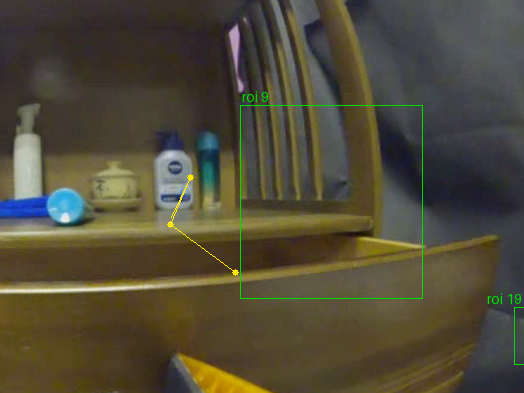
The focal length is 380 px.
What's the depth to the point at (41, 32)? 516 millimeters.
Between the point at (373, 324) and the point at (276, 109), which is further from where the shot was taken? The point at (276, 109).
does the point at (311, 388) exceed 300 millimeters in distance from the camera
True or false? False.
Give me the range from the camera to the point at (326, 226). 332 millimeters.
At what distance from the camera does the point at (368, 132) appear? 364 millimeters.
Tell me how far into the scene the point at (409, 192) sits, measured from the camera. 930 millimeters.
